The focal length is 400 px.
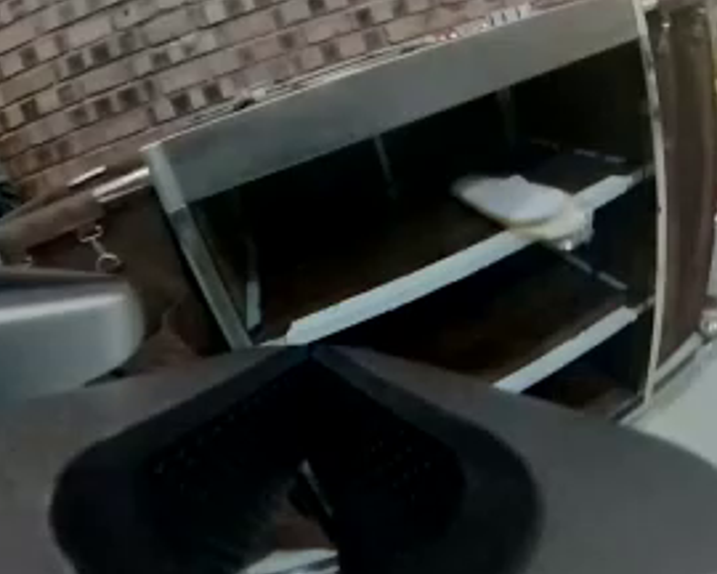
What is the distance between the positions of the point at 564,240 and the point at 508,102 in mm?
534

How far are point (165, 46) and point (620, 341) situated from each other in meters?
1.276

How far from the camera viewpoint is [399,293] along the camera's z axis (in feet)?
1.927

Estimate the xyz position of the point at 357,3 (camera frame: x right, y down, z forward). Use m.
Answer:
(0.008, -0.650, 0.776)

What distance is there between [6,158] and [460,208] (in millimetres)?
1051

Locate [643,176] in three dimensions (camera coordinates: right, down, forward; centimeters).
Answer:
(51.4, -16.2, 63.0)

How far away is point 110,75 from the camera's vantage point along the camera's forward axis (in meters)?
0.714

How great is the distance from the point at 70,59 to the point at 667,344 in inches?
63.06

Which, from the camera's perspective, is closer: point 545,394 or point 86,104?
point 86,104

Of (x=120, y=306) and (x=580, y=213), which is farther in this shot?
(x=580, y=213)

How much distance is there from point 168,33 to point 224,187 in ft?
1.929

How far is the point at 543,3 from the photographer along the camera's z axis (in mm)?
890

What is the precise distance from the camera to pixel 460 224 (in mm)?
671

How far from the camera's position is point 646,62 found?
502mm

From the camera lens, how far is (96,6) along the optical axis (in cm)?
62.7

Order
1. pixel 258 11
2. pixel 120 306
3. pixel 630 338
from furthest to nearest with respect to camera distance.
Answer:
pixel 630 338 → pixel 258 11 → pixel 120 306

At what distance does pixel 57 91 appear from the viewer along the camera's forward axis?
69.7 cm

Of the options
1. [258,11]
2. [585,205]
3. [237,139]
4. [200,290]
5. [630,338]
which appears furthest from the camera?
[630,338]

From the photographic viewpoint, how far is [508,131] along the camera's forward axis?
0.947 m

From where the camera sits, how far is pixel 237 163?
16.29 inches

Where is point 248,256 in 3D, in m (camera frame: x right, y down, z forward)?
(-0.224, -0.056, 0.809)

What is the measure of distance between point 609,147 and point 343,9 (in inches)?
25.91

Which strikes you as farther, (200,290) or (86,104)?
(86,104)
